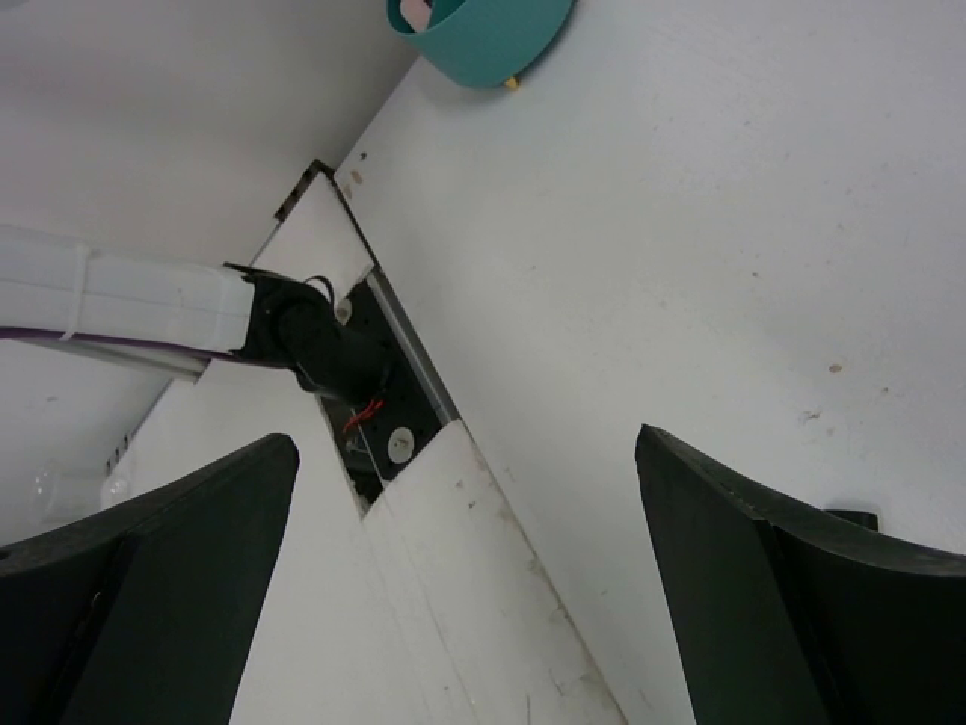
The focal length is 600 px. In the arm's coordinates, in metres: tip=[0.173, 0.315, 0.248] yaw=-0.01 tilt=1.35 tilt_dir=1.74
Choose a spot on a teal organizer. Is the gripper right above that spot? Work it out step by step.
Teal organizer: at (480, 41)
Going straight down, the gripper lands at: (749, 534)
Gap right in the image ≈ -0.115 m
Gap up in the image ≈ 0.390 m
Image right, in the arm's axes = (cos(yaw), sin(yaw)) = (cos(-0.01), sin(-0.01)) = (1.000, -0.010)
Image up, in the arm's axes = (-sin(yaw), cos(yaw)) = (0.010, 1.000)
Move = gap right × image right + gap up × image up = -0.115 × (1.000, -0.010) + 0.390 × (0.010, 1.000) = (-0.111, 0.391) m
New position = tip + move = (0.173, 0.315) + (-0.111, 0.391) = (0.062, 0.706) m
Distance to move = √((-0.111)² + 0.391²) = 0.406 m
Lined up (within 0.02 m)? 0.406 ≥ 0.02, so no
